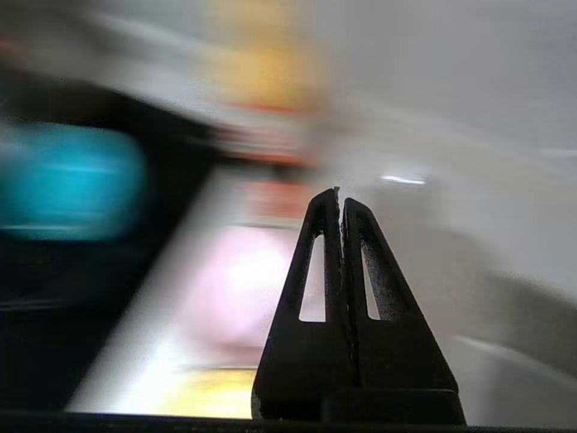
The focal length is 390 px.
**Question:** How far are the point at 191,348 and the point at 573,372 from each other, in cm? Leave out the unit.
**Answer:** 33.4

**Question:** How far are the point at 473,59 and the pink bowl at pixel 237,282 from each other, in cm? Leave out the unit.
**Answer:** 29.4

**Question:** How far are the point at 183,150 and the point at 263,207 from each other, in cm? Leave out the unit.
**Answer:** 11.4

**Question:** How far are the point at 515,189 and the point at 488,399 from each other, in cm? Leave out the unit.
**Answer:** 20.6

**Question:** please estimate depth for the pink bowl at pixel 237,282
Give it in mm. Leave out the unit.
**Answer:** 376

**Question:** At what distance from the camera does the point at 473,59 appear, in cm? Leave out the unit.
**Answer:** 33.9

